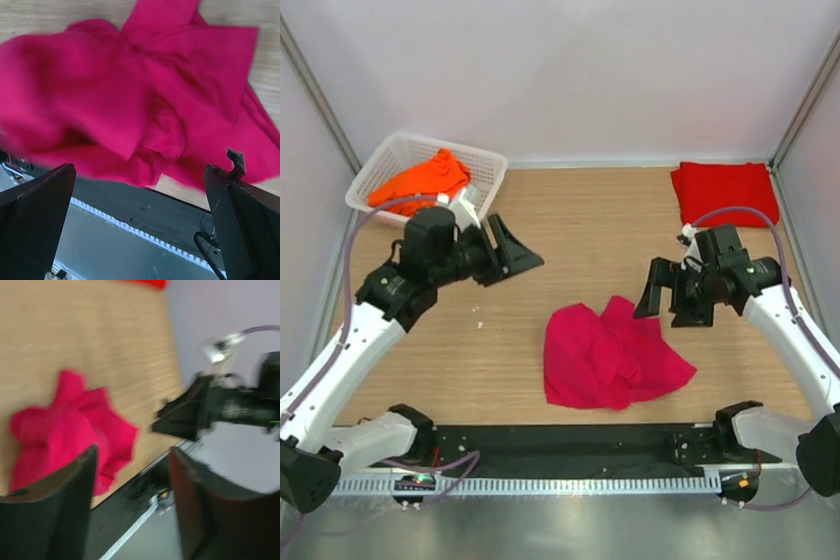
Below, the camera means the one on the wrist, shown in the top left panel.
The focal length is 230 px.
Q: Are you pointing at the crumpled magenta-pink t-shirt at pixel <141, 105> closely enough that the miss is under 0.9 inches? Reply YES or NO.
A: NO
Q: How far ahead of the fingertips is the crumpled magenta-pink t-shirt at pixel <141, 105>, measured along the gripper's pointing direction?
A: About 4.4 inches
